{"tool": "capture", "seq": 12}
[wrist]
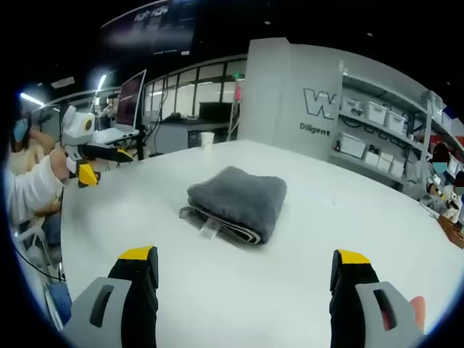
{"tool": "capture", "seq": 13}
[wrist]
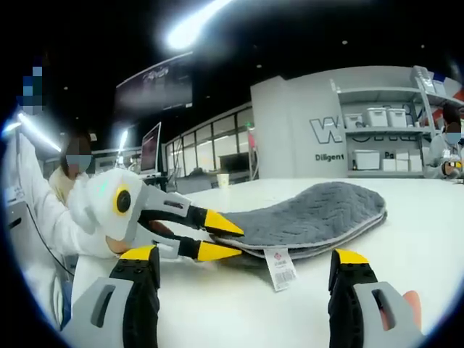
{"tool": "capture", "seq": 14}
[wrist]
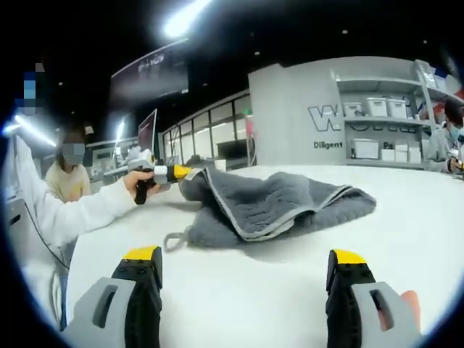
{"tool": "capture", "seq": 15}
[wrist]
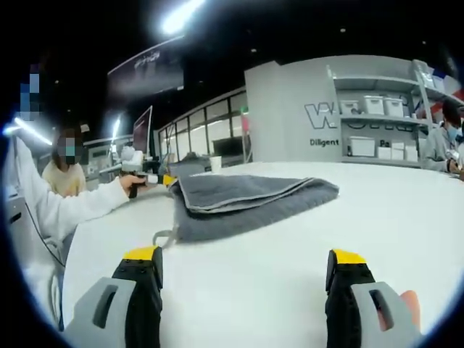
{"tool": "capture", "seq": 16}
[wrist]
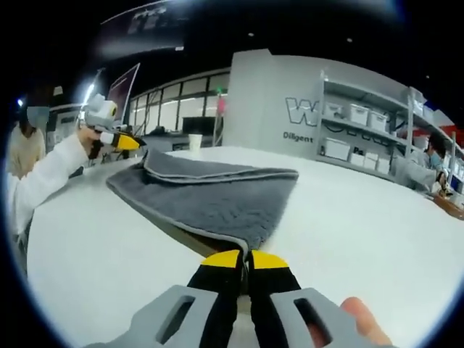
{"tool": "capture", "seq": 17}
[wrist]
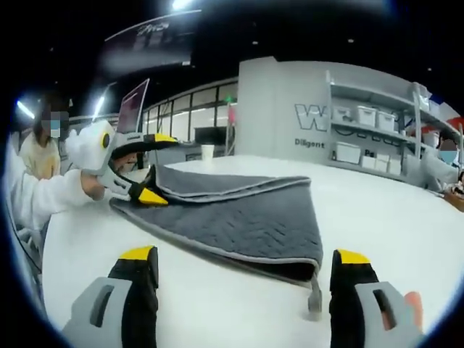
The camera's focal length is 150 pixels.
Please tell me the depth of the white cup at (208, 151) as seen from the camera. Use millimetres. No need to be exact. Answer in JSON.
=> {"value_mm": 786}
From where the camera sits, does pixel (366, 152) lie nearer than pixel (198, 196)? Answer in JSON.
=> {"value": false}
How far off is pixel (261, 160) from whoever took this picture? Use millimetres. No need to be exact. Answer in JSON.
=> {"value_mm": 968}
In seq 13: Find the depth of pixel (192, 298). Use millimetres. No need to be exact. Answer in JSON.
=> {"value_mm": 120}
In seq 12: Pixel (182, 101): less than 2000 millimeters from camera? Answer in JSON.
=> {"value": false}
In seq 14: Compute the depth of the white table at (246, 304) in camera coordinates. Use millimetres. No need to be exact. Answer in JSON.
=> {"value_mm": 98}
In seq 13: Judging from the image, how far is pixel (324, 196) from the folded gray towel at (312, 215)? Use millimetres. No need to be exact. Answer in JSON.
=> {"value_mm": 49}
